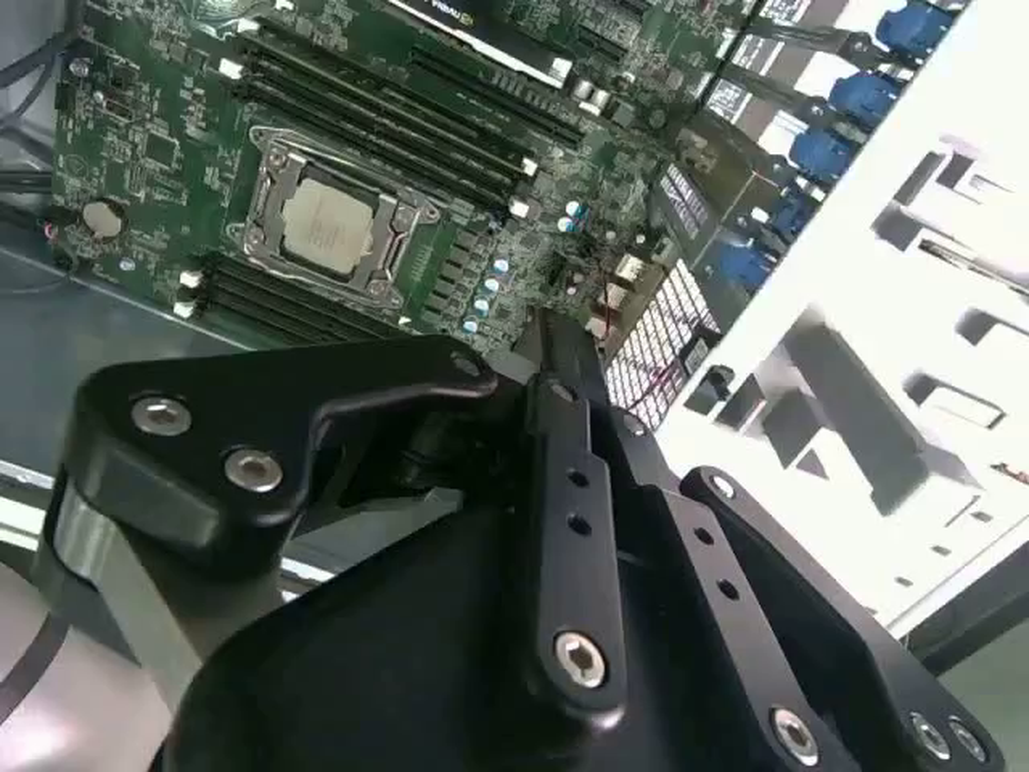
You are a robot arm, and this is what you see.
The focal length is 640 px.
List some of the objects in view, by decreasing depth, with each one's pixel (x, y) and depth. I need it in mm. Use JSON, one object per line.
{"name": "green computer motherboard", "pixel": [270, 171], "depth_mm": 326}
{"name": "blue cable connector", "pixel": [746, 266], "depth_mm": 212}
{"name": "blue cable connector", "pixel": [793, 211], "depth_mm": 208}
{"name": "blue cable connector", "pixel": [822, 156], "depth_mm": 192}
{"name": "blue cable connector", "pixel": [867, 98], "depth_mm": 185}

